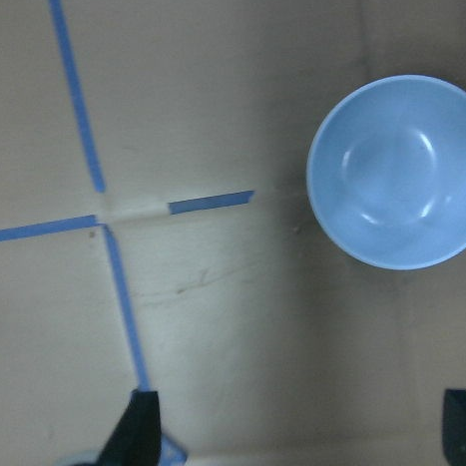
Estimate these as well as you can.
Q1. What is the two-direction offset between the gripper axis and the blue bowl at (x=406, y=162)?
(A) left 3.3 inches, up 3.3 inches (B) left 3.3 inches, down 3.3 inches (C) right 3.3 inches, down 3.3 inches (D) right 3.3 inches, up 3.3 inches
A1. D

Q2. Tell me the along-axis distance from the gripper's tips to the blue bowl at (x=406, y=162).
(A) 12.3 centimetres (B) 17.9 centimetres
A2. B

